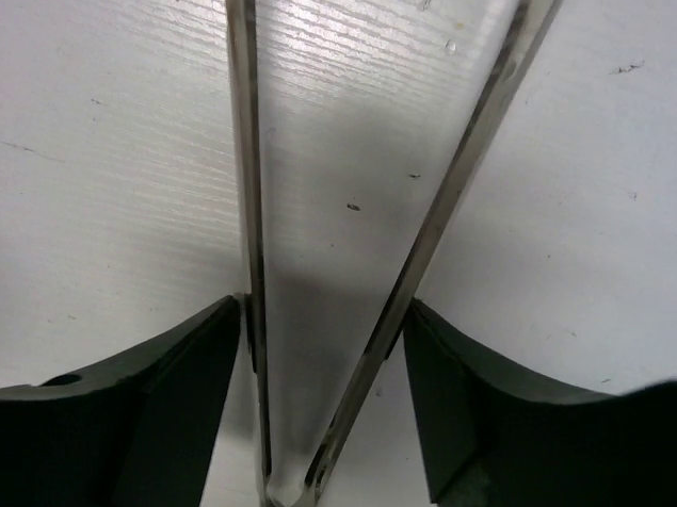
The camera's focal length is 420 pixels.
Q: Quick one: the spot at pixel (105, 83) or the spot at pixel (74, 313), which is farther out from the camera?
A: I think the spot at pixel (74, 313).
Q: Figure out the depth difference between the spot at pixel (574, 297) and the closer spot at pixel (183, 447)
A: 2.0 inches.
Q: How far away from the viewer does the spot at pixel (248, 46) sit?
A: That's 4.8 inches.
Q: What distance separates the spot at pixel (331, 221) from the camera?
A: The spot at pixel (331, 221) sits about 5.5 inches away.
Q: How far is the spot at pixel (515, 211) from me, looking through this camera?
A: The camera is 5.4 inches from the spot at pixel (515, 211).
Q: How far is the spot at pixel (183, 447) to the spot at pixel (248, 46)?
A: Roughly 4.3 inches in a straight line.
